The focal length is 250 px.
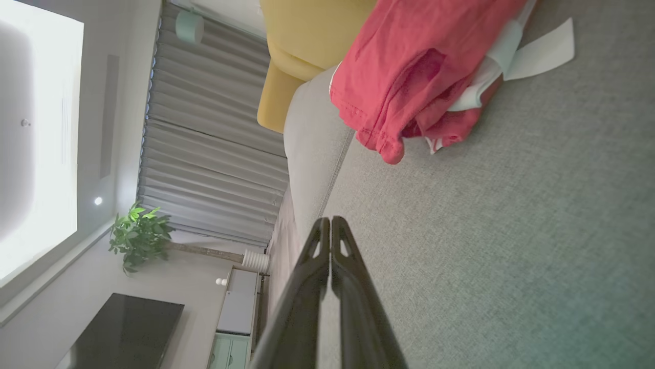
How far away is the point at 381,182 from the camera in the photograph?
0.834 feet

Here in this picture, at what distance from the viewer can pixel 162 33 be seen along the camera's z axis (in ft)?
9.685

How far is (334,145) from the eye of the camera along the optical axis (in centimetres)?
59.9

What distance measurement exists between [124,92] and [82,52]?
2.984 ft

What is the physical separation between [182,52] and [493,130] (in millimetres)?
3931

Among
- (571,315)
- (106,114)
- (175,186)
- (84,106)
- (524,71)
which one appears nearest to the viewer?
(571,315)

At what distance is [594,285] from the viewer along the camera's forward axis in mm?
92

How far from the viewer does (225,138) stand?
351.0 centimetres

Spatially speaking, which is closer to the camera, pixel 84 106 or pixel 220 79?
pixel 84 106

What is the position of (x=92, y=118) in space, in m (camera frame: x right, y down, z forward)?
(-2.632, -0.972, 2.720)

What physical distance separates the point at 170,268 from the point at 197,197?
1118mm

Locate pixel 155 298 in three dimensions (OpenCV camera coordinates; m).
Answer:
(-1.890, 1.018, 2.713)

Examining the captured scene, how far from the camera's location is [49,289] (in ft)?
7.713

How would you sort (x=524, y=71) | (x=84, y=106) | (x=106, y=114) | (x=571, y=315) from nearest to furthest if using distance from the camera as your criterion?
(x=571, y=315)
(x=524, y=71)
(x=84, y=106)
(x=106, y=114)

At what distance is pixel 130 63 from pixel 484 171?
411.8 cm

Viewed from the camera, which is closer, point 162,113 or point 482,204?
point 482,204

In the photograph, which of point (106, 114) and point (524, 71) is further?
point (106, 114)

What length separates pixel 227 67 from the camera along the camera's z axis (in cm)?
319.1

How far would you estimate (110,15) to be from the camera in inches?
96.61

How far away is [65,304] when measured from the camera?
7.524 ft

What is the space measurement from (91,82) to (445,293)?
3.737 meters

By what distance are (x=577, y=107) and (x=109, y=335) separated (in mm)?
3143

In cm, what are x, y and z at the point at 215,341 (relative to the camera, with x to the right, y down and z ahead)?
(-99.2, 119.6, 219.1)
